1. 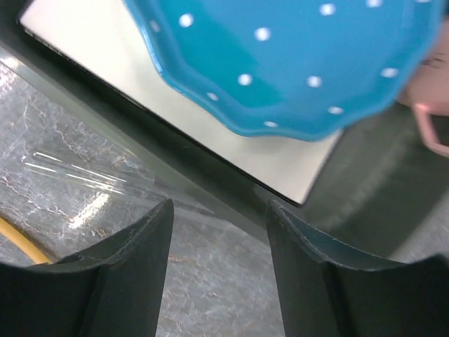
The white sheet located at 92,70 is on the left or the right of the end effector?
left

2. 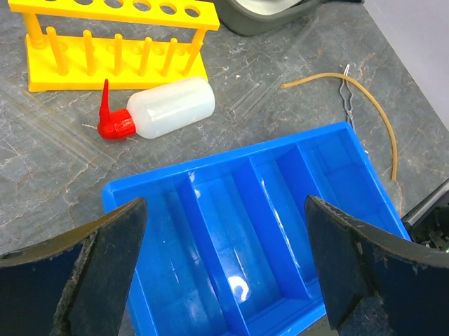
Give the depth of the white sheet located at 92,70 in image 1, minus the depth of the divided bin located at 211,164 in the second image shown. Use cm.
-13.3

